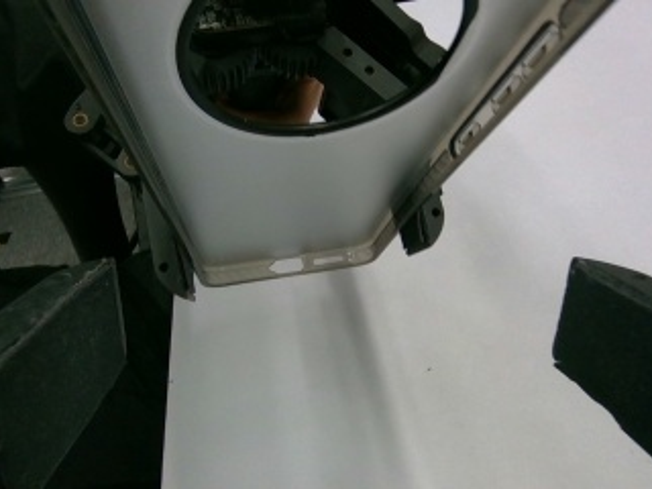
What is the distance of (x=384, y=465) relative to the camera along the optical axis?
18.9 cm

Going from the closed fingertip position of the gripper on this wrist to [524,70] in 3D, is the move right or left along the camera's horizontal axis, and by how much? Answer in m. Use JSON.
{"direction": "right", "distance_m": 0.038}

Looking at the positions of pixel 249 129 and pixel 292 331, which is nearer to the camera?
pixel 249 129

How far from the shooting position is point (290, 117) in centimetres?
19.4

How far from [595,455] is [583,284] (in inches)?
5.70

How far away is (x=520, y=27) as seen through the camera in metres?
0.084

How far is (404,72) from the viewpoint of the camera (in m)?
0.162

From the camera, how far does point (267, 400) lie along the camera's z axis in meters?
0.210

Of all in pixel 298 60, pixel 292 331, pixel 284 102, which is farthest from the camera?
pixel 292 331

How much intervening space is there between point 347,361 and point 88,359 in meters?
0.160

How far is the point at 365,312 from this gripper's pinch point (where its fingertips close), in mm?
131

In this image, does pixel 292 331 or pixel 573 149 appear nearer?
pixel 292 331

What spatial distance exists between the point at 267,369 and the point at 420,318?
0.272 ft

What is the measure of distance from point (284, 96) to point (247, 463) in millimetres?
160

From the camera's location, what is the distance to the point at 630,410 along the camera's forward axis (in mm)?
77

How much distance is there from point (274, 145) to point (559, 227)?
22.5 cm

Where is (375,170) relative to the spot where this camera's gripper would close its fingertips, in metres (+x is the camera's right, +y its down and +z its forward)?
(0.012, -0.027, 0.011)

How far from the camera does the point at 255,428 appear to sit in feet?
0.663

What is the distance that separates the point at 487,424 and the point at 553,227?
0.130 m

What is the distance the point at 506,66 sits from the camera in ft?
0.304

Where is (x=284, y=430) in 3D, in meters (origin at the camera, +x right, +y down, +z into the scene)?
(-0.019, 0.085, 0.201)

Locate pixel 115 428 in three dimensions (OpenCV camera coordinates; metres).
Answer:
(-0.117, 0.102, 0.237)

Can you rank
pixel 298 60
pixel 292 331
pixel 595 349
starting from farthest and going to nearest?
pixel 292 331 > pixel 298 60 > pixel 595 349

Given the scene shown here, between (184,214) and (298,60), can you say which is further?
(298,60)

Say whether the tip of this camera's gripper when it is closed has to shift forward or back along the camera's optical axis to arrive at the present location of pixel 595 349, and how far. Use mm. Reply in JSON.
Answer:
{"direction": "back", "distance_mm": 30}

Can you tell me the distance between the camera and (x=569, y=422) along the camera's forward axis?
19.6cm

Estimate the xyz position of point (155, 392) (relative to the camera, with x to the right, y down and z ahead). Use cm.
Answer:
(-10.5, 9.1, 26.5)
